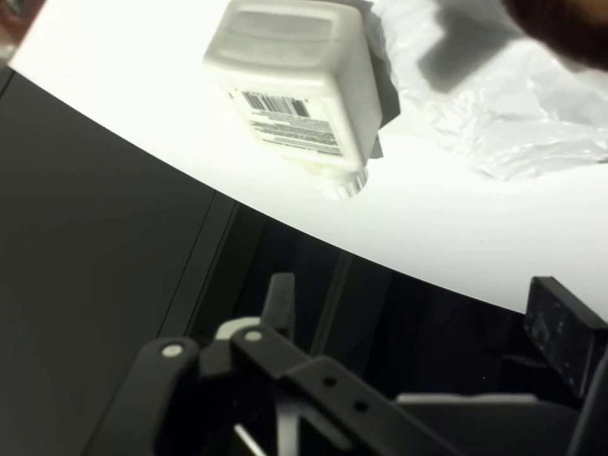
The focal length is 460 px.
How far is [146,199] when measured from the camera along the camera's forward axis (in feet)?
6.678

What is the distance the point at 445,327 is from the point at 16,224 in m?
1.448

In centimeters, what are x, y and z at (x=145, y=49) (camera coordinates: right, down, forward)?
(-8.3, -9.5, 25.1)

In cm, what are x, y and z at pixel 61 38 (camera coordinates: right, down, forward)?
(-13.7, -10.7, 27.2)

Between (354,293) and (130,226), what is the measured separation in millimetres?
1232

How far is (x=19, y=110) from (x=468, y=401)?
6.107ft

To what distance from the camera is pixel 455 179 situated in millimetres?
275

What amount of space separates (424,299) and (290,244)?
3.456 feet

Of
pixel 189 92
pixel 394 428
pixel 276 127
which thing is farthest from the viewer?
pixel 189 92

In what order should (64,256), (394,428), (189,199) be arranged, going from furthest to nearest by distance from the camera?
1. (189,199)
2. (64,256)
3. (394,428)

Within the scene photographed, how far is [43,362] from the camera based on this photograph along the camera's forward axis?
1733 mm

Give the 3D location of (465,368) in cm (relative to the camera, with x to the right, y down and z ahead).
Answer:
(35.5, 31.0, 100.5)

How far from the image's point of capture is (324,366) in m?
0.097

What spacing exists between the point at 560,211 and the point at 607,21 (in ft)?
0.726

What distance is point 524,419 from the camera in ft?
0.290

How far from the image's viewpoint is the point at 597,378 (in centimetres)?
9.0

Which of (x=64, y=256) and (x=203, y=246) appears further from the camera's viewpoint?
(x=203, y=246)

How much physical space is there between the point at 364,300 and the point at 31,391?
131.9 cm

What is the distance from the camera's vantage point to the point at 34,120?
1.660 m

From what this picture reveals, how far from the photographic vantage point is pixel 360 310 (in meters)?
1.116

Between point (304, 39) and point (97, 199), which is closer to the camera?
point (304, 39)

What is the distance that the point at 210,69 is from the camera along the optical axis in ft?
0.574
